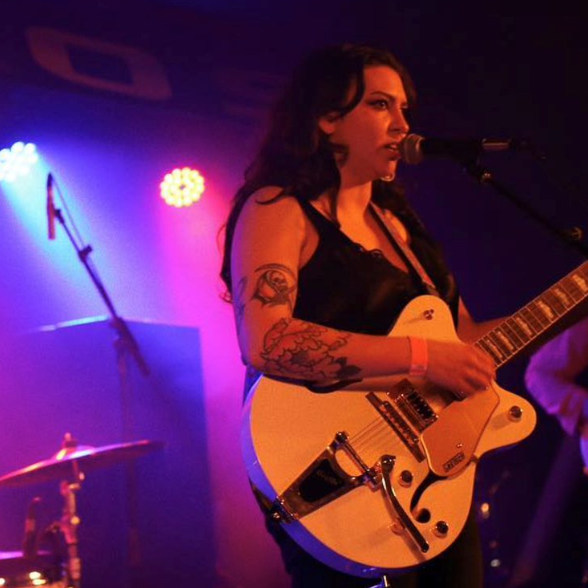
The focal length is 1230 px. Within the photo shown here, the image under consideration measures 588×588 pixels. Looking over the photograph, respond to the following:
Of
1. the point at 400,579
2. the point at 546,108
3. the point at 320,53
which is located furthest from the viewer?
the point at 546,108

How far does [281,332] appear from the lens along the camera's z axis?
8.87 feet

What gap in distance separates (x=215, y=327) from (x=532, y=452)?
2.06 m

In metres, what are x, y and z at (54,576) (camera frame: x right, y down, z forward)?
(-1.00, 1.18, 5.20)

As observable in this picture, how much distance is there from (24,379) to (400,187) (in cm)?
353

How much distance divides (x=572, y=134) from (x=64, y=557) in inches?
130

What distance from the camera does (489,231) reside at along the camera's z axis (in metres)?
6.89

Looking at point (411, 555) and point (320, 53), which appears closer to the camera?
point (411, 555)

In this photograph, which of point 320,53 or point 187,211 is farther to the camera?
point 187,211

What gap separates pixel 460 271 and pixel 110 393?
206cm

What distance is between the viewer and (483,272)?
6914 millimetres

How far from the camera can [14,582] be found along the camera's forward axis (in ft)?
16.6

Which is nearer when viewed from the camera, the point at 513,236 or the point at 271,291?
the point at 271,291

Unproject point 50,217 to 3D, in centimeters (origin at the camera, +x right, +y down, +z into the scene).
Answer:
(-113, -36, 573)

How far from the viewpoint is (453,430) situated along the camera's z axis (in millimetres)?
2879

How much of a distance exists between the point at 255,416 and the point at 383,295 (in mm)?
442

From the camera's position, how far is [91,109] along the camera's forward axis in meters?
6.60

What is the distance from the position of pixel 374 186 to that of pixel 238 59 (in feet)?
12.4

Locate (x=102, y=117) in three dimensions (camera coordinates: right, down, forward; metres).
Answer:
(-1.05, -0.97, 6.78)

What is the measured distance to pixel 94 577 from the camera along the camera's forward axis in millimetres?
6163

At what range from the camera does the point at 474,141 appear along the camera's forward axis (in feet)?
9.40

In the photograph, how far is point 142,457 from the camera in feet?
21.4

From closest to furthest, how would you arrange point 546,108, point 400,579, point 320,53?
point 400,579 < point 320,53 < point 546,108
